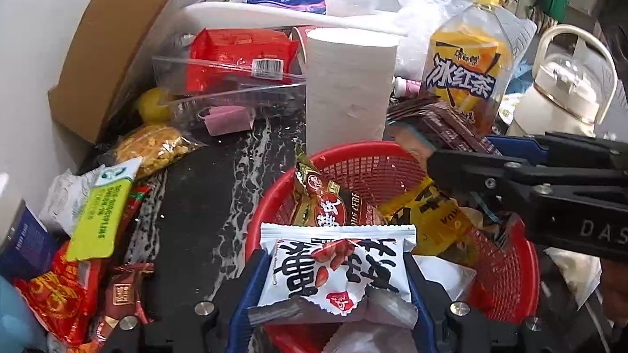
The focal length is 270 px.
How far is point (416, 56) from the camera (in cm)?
37.1
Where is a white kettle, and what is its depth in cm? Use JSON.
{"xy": [549, 108], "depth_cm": 17.8}
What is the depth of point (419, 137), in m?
0.134
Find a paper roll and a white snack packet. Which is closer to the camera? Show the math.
Paper roll: pixel (348, 63), depth: about 18.4 cm
White snack packet: pixel (300, 287), depth: about 9.4 cm
Comparison: 9.4 < 18.4
Closer: white snack packet
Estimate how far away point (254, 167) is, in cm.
26.6
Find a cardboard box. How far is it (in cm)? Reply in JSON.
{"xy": [127, 19], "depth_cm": 17.8}
